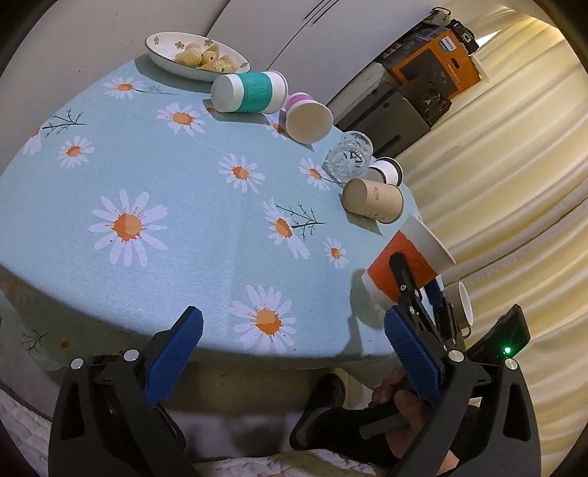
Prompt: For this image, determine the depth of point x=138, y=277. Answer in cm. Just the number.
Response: 12.7

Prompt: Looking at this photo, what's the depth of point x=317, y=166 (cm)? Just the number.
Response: 34.5

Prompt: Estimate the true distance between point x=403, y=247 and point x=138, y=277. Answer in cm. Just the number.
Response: 23.0

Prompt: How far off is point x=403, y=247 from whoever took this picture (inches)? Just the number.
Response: 8.2

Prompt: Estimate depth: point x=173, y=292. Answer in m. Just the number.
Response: 0.140

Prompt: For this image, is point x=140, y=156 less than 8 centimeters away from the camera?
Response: no

